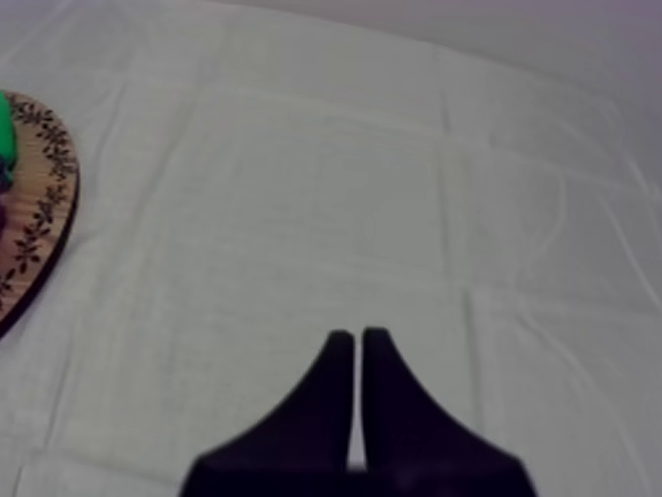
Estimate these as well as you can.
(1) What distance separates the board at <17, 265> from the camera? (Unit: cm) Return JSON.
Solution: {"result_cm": 29.4}
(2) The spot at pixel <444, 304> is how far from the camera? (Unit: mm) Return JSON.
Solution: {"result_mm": 340}
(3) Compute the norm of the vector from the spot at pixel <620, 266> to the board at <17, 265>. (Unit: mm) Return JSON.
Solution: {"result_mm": 468}
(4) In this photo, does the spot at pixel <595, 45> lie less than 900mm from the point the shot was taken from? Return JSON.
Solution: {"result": true}
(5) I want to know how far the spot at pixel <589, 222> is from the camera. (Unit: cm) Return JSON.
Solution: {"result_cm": 42.3}
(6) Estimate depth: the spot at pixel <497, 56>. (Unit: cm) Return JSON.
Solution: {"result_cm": 60.2}
